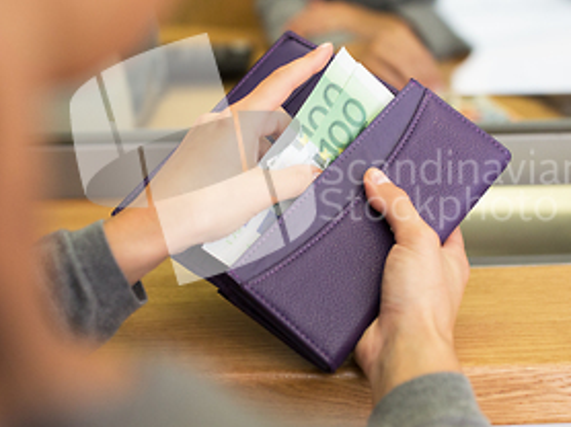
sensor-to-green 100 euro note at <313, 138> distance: 525 mm
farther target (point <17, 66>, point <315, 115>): Point <315, 115>
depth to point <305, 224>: 503 mm
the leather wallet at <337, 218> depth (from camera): 510 mm
